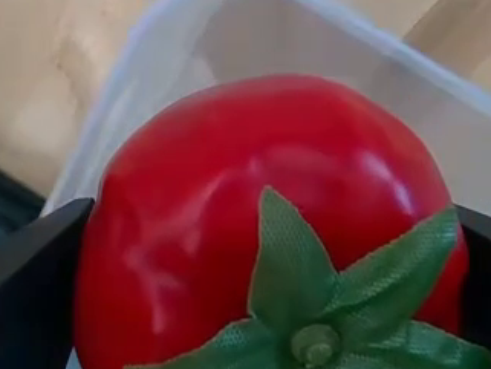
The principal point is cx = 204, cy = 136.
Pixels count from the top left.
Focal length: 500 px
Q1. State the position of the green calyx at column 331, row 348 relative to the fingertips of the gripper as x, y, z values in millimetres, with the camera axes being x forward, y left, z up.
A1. (-43, -7, -10)

